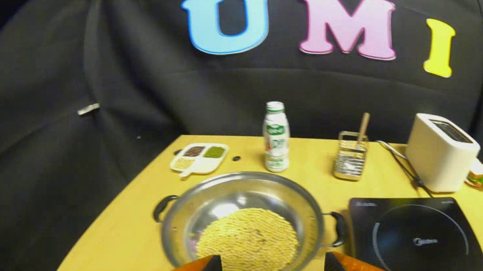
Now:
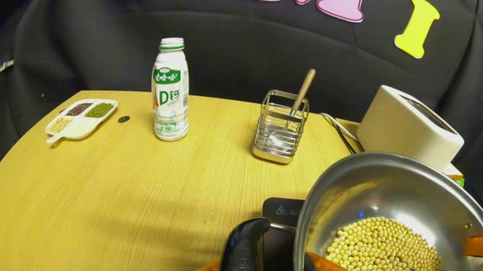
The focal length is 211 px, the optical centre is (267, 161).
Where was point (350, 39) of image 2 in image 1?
[390, 75]
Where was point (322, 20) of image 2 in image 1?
[365, 63]
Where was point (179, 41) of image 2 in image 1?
[280, 105]
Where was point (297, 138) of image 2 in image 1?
[363, 162]
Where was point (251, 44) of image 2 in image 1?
[317, 92]
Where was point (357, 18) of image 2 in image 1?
[391, 55]
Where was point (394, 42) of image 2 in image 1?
[424, 68]
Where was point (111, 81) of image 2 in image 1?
[208, 127]
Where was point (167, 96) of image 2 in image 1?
[277, 143]
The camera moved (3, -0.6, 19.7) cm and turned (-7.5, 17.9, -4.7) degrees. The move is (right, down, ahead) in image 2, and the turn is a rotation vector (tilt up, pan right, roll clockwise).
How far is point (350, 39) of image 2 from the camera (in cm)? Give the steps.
Same point in image 1: (390, 75)
Lens distortion: too large to triangulate
Depth ≈ 49.5 cm
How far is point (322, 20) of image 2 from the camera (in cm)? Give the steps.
Same point in image 1: (365, 63)
Lens distortion: too large to triangulate
Depth ≈ 45.0 cm
